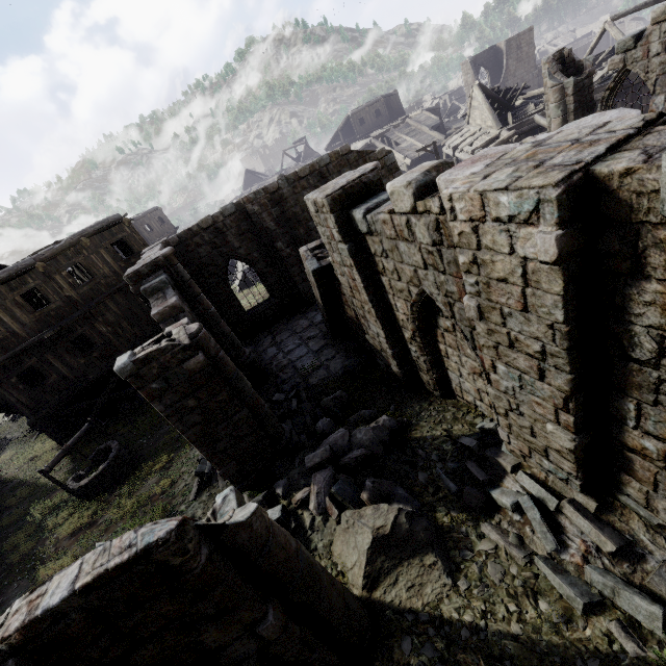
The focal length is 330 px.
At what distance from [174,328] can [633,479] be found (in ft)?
26.2

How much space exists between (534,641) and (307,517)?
12.7 ft

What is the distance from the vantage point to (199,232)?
15.1 metres

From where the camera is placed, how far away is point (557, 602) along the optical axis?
411 centimetres

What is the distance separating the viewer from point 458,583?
4680 millimetres

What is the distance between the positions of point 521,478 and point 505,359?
2.23m

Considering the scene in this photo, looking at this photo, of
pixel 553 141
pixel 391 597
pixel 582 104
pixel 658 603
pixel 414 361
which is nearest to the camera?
pixel 553 141

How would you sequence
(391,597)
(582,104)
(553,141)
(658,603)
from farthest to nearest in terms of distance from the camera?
(582,104) → (391,597) → (658,603) → (553,141)

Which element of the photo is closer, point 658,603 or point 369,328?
point 658,603

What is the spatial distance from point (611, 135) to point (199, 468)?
11.2m

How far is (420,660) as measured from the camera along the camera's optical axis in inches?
163

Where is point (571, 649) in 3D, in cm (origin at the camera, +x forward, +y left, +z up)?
(370, -266, -352)

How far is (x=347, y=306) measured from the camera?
1094cm

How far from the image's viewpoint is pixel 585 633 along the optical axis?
12.4 feet

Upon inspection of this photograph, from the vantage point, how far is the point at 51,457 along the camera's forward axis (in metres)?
16.2

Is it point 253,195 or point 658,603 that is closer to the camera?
point 658,603

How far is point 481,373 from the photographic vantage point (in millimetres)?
5859

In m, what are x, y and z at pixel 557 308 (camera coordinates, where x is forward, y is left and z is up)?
(3.13, -2.11, 0.23)

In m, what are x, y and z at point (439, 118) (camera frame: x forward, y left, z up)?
(36.62, -11.73, 23.63)

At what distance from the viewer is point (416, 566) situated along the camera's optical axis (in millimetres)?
4930

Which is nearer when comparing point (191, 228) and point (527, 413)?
point (527, 413)

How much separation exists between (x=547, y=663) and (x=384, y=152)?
18.7 metres

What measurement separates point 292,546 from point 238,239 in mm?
14593
